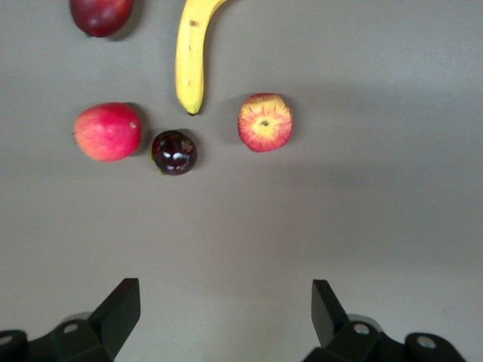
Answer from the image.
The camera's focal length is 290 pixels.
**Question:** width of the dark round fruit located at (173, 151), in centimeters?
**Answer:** 5.8 cm.

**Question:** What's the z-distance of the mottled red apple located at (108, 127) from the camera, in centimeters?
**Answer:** 34.9 cm.

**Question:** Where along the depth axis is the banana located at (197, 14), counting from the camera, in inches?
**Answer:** 12.8 in.

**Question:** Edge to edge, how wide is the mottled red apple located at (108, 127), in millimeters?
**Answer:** 77 mm.

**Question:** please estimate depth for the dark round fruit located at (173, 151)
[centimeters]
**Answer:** 37.1 cm.

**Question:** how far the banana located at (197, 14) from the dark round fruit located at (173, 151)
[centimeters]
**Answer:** 16.0 cm.

